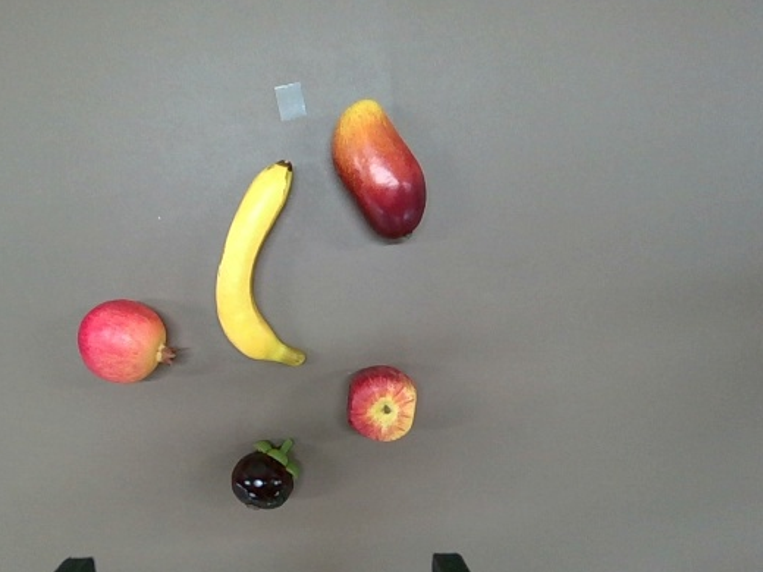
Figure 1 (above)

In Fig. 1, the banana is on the left.
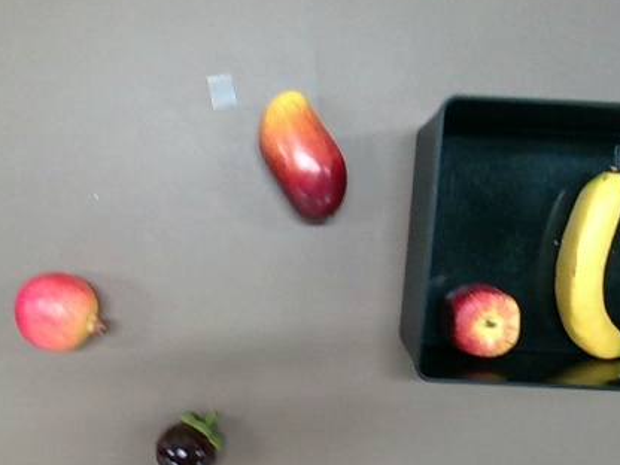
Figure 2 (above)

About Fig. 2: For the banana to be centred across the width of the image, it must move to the left.
